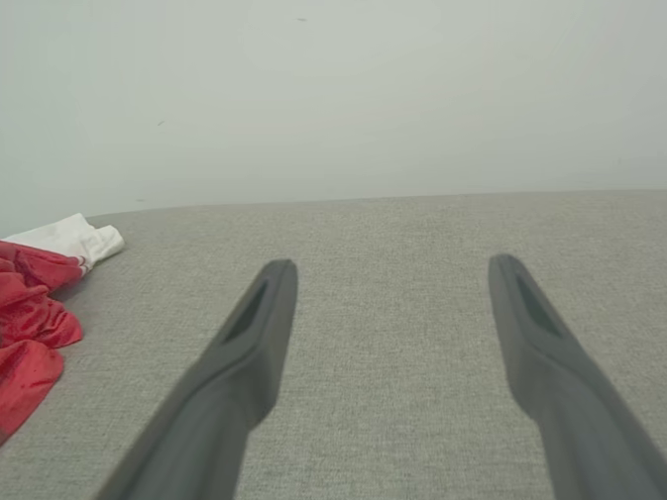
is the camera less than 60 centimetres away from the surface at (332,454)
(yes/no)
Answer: yes
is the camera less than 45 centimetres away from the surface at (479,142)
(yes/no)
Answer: no
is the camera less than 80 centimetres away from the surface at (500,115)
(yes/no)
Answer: yes
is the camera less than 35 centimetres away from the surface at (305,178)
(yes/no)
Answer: no
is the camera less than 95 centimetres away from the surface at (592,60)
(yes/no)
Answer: yes
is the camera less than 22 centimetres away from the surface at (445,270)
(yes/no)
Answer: no
